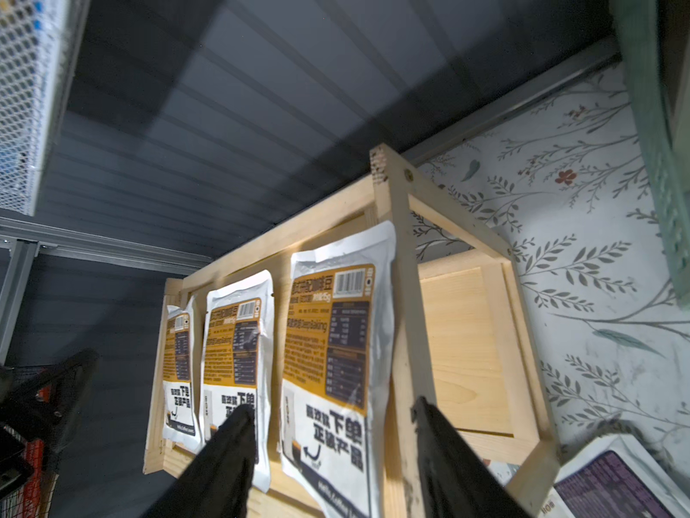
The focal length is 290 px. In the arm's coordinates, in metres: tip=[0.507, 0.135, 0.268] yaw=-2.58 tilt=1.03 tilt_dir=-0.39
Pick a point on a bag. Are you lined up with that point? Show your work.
Bag: pixel (340, 311)
Spot straight below the gripper: (393, 408)
Gap right in the image ≈ -0.026 m
Gap up in the image ≈ 0.038 m
Image right, in the arm's axes = (cos(yaw), sin(yaw)) = (cos(-2.58), sin(-2.58)) = (-0.846, -0.533)
Image up, in the arm's axes = (-sin(yaw), cos(yaw)) = (0.533, -0.846)
Move = gap right × image right + gap up × image up = -0.026 × (-0.846, -0.533) + 0.038 × (0.533, -0.846) = (0.042, -0.018) m
Goal = tip + move = (0.507, 0.135) + (0.042, -0.018) = (0.549, 0.117) m
Length of the move = √(0.042² + (-0.018)²) = 0.046 m
Lined up (within 0.02 m)? 0.046 ≥ 0.02, so no
